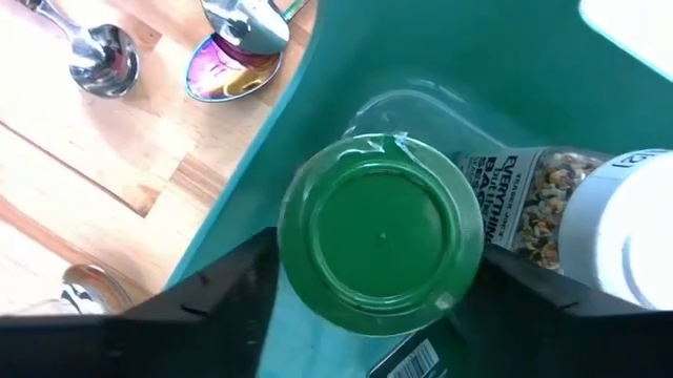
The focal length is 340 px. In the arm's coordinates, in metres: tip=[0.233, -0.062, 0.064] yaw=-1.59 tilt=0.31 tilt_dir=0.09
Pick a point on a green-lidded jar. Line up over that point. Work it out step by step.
Green-lidded jar: pixel (381, 236)
Going straight down, the gripper lands at: (367, 245)
Gap right in the image ≈ 0.001 m
Gap up in the image ≈ 0.008 m
Image right, in the arm's axes = (cos(yaw), sin(yaw)) = (cos(-1.59), sin(-1.59)) = (-0.019, -1.000)
Image up, in the arm's axes = (-sin(yaw), cos(yaw)) = (1.000, -0.019)
Move = gap right × image right + gap up × image up = 0.001 × (-0.019, -1.000) + 0.008 × (1.000, -0.019) = (0.008, -0.001) m
Goal = tip + move = (0.233, -0.062) + (0.008, -0.001) = (0.241, -0.063) m
Length of the move = √(0.008² + (-0.001)²) = 0.008 m
Already lined up (within 0.02 m)? 0.008 < 0.02, so yes
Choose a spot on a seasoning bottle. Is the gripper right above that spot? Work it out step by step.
Seasoning bottle: pixel (547, 200)
Going straight down, the gripper lands at: (367, 245)
Gap right in the image ≈ 0.053 m
Gap up in the image ≈ 0.016 m
Image right, in the arm's axes = (cos(yaw), sin(yaw)) = (cos(-1.59), sin(-1.59)) = (-0.019, -1.000)
Image up, in the arm's axes = (-sin(yaw), cos(yaw)) = (1.000, -0.019)
Move = gap right × image right + gap up × image up = 0.053 × (-0.019, -1.000) + 0.016 × (1.000, -0.019) = (0.015, -0.053) m
Goal = tip + move = (0.233, -0.062) + (0.015, -0.053) = (0.248, -0.115) m
Length of the move = √(0.015² + (-0.053)²) = 0.055 m
Lined up (within 0.02 m)? 0.055 ≥ 0.02, so no
